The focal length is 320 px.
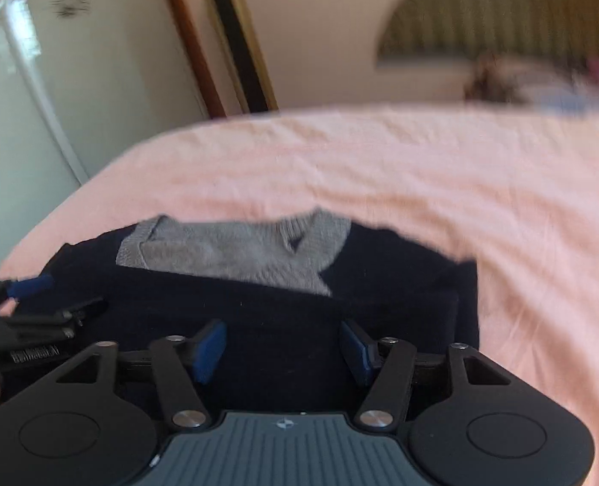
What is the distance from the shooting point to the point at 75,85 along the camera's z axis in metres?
0.681

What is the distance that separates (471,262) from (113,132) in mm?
1039

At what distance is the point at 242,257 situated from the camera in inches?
8.85

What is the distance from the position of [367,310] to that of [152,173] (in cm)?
39.2

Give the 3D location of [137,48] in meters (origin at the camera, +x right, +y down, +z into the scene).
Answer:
(-0.586, -0.726, 0.896)

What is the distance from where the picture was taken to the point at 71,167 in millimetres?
696

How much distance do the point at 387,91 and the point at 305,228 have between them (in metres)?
1.061

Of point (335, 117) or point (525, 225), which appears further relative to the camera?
point (335, 117)

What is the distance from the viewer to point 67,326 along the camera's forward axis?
0.172 m

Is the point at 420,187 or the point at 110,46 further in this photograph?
the point at 110,46

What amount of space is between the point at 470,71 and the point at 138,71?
1197mm

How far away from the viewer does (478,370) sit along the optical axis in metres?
0.074

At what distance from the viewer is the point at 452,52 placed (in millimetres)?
872

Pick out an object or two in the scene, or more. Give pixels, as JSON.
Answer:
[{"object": "wardrobe door", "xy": [32, 94]}]

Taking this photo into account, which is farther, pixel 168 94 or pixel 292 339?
pixel 168 94

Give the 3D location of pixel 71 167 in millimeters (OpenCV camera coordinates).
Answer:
(-627, -215, 696)

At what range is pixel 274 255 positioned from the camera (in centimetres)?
21.8

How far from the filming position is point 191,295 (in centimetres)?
18.1
